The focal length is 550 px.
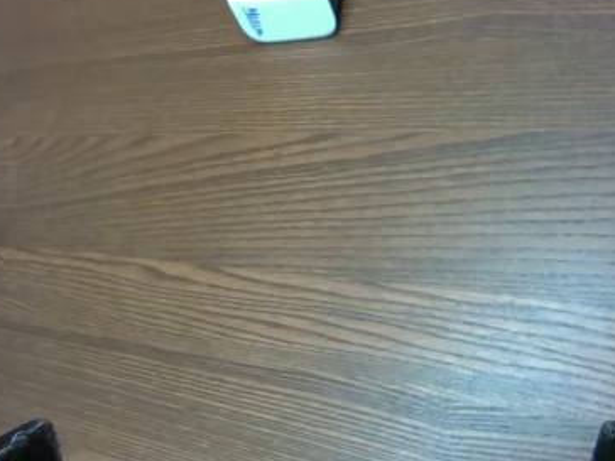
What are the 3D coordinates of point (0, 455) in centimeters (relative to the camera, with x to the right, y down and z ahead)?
(-4.4, 3.2, 7.9)

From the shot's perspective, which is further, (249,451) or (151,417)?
(151,417)

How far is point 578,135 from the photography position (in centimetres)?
37.6

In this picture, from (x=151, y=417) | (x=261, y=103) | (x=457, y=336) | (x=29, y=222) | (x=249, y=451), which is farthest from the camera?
(x=29, y=222)

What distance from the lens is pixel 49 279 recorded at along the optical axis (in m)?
0.52

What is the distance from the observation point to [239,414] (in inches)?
16.02

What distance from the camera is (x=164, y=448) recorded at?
42.2cm

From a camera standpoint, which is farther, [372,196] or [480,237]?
[372,196]

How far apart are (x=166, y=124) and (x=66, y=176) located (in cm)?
12.1

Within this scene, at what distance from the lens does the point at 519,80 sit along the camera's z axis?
40.4 centimetres

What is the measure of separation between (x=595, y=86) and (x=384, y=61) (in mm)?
162

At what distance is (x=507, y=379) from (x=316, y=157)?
223 millimetres

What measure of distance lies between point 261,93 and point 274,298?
187mm

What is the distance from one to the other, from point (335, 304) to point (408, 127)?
14.9 centimetres

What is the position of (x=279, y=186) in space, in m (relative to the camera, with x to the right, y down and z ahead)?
(-0.023, -0.036, 0.455)

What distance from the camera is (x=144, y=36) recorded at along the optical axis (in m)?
0.57

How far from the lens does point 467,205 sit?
15.37 inches

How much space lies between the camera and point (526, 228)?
36.9 centimetres

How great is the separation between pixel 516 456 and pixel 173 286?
29.3 centimetres

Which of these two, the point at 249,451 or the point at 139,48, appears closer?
the point at 249,451

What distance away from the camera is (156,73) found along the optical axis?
551 mm

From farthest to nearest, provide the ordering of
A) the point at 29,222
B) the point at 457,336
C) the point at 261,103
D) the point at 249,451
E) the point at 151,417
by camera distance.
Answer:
the point at 29,222, the point at 261,103, the point at 151,417, the point at 249,451, the point at 457,336

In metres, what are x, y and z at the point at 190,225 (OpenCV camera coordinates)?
(-0.101, -0.004, 0.478)
